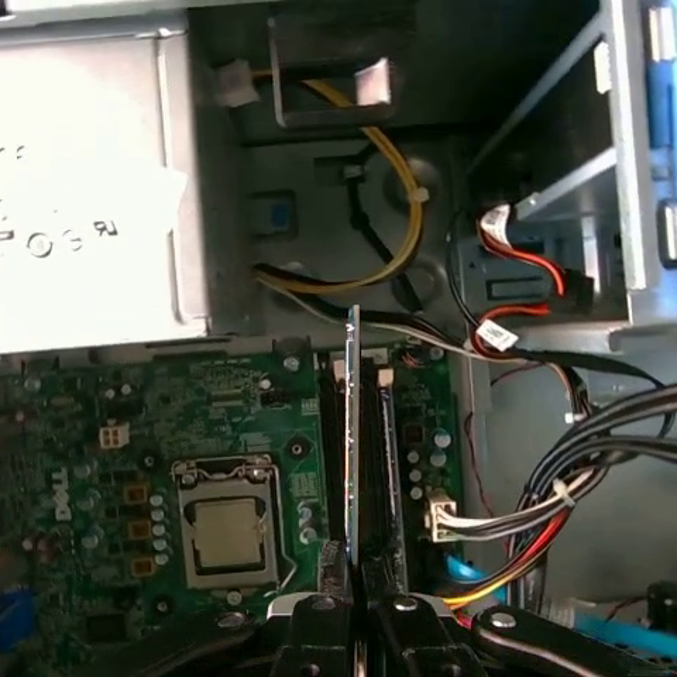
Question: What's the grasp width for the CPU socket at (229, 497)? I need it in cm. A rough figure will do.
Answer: 5 cm

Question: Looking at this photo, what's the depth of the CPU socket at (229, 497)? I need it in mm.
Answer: 281 mm

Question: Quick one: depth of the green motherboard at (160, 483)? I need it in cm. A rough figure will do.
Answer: 28 cm

